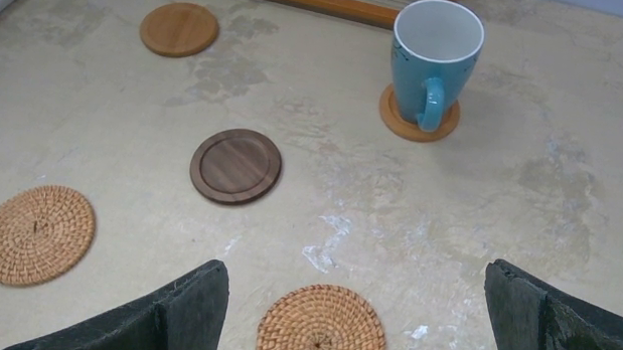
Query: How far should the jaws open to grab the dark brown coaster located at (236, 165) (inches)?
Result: 3.5
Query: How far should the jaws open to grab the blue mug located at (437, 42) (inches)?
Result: 3.0
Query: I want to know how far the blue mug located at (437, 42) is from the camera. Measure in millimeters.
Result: 431
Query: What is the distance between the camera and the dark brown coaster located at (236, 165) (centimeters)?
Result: 43.7
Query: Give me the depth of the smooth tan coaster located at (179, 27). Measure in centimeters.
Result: 52.2
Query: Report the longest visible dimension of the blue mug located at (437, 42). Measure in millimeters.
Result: 116
